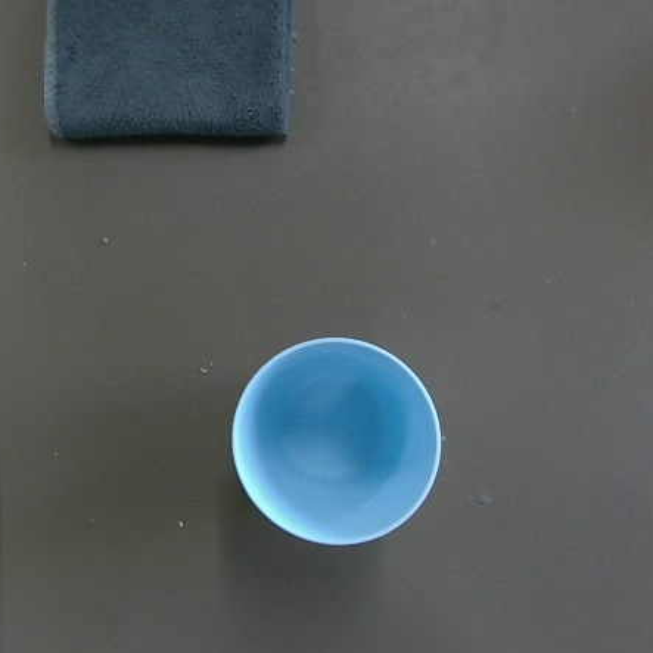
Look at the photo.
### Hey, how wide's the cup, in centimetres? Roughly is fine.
Somewhere near 8 cm.

